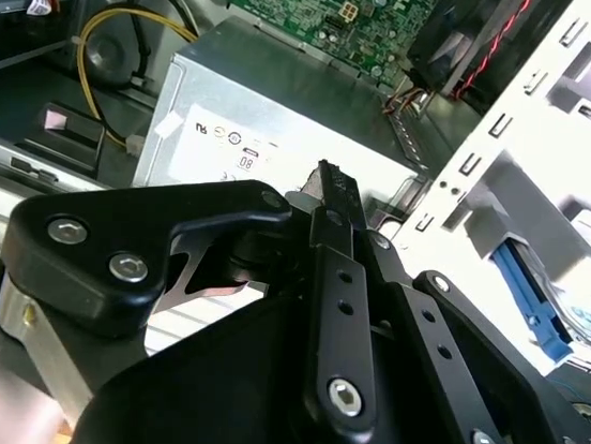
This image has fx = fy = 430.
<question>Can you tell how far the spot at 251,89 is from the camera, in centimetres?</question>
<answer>20.0 cm.</answer>
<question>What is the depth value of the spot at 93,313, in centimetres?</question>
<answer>7.2 cm.</answer>
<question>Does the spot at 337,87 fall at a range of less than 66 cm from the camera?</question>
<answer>Yes.</answer>
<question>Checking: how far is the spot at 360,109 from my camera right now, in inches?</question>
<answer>10.5 in.</answer>
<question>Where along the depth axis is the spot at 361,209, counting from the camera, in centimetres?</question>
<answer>14.4 cm.</answer>
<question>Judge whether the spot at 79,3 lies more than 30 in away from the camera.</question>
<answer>No.</answer>
